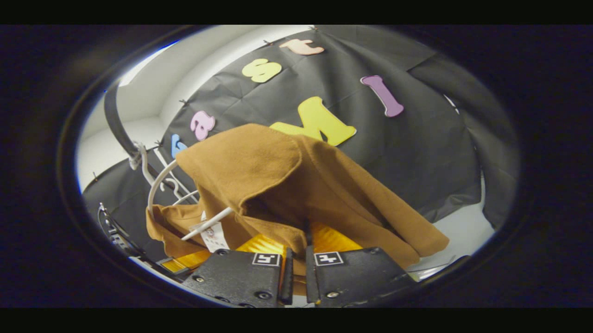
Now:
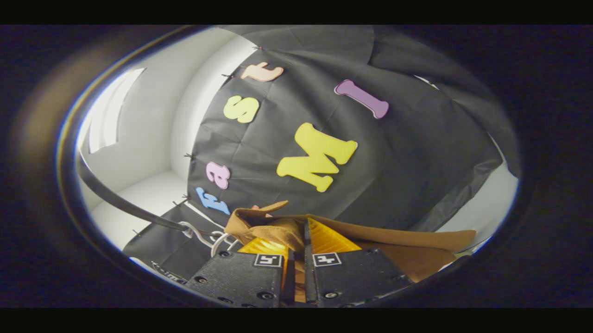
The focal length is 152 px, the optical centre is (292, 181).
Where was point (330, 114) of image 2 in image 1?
[343, 97]
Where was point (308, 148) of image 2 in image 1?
[306, 120]
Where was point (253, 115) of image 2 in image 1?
[268, 78]
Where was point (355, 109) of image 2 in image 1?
[370, 100]
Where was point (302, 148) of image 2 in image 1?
[301, 118]
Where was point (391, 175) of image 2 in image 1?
[376, 174]
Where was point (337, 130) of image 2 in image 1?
[343, 113]
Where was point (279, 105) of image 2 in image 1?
[299, 76]
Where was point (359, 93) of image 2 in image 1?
[382, 89]
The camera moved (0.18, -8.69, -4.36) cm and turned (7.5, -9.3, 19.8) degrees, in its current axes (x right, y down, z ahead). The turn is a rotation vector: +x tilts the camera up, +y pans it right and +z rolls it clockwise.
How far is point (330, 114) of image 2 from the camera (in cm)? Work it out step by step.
Match in image 1: (343, 97)
Lens distortion: too large to triangulate
Depth: about 69.3 cm
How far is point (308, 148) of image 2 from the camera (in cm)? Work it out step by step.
Match in image 1: (306, 120)
Lens distortion: too large to triangulate
Depth: about 83.4 cm
